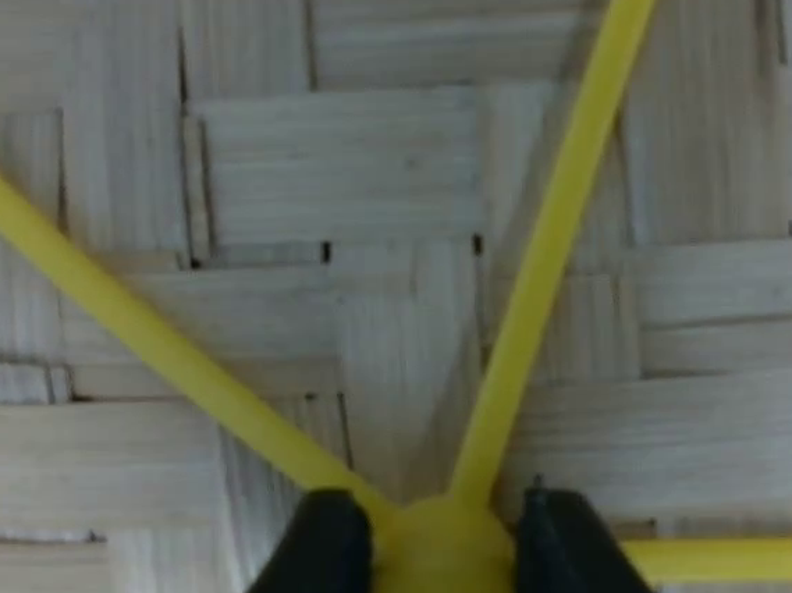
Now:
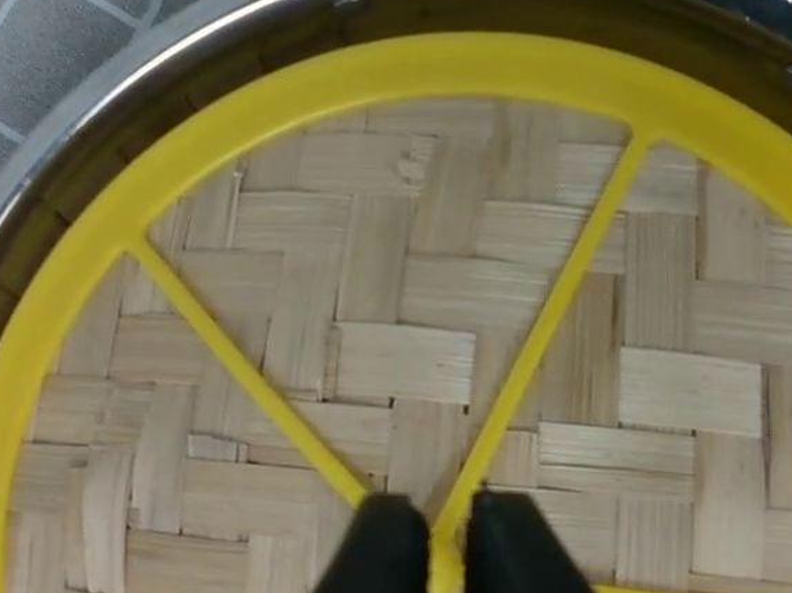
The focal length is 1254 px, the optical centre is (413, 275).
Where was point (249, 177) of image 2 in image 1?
out of view
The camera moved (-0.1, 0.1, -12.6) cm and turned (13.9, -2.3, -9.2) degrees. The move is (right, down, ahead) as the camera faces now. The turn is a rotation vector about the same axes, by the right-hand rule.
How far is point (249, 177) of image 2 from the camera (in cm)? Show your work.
Match in image 1: out of view, so can't triangulate
Depth by eye ≈ 26.3 cm
